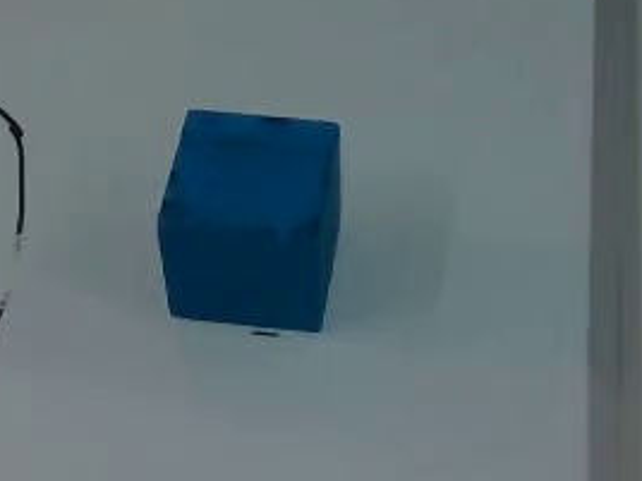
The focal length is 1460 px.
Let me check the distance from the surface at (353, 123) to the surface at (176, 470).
15.9cm
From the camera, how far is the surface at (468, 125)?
54.0cm
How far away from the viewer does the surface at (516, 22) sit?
57.6cm
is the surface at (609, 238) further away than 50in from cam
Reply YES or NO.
NO
